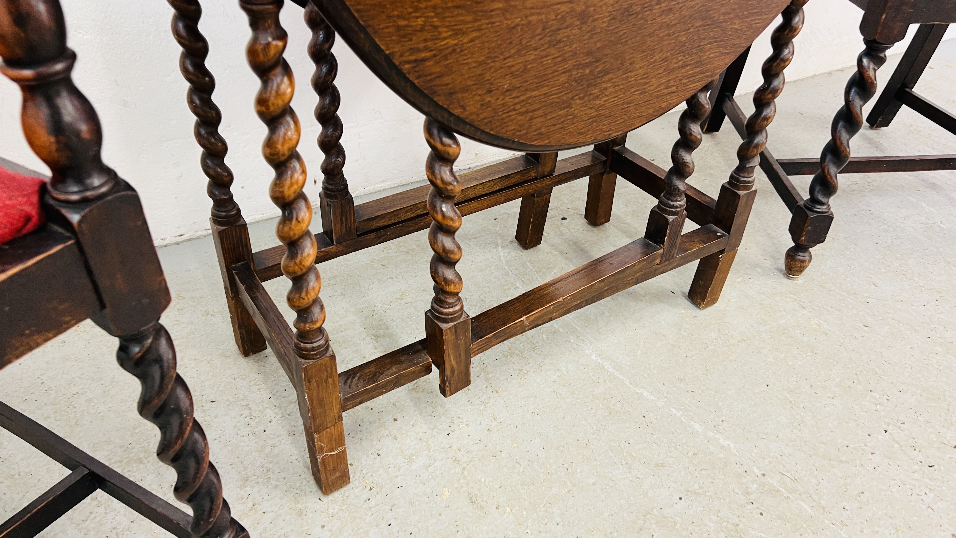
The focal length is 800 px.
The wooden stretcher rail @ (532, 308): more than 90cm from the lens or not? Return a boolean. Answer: true
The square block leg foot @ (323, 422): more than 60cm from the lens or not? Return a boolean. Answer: true
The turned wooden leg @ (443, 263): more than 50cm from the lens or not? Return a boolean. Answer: true
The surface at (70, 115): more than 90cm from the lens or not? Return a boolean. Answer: false
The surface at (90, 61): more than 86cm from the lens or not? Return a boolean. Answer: true
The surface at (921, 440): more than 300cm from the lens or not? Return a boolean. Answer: false
